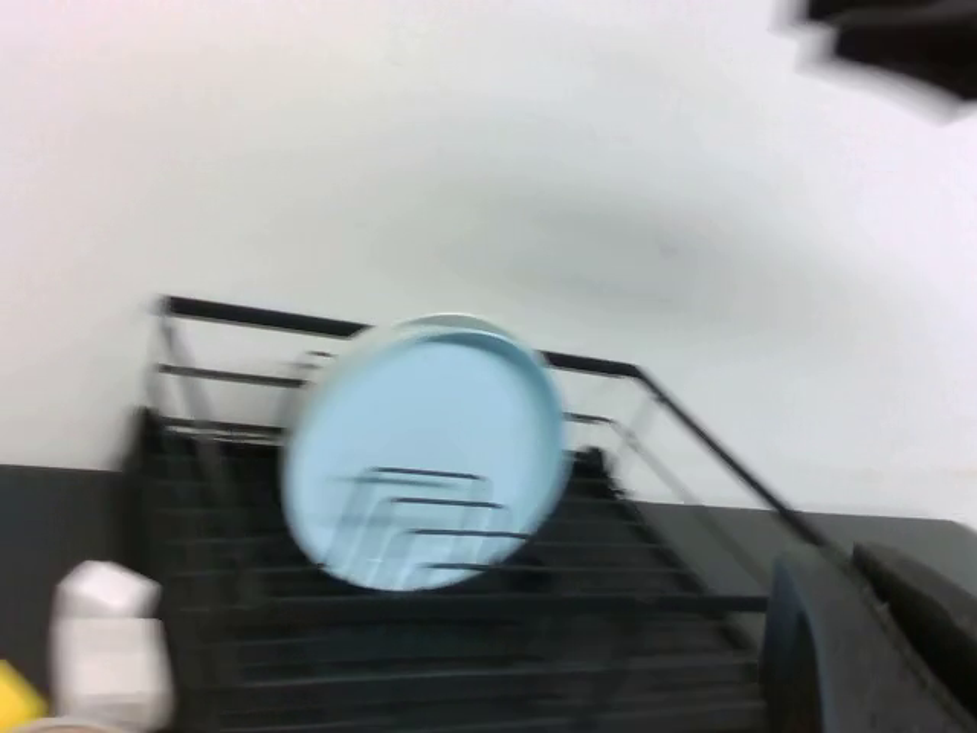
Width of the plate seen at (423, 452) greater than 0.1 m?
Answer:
yep
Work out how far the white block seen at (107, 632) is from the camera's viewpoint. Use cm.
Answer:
~48.9 cm
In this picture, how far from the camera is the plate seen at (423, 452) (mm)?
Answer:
~628 mm
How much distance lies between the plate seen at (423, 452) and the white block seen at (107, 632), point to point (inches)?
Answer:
~8.9 in
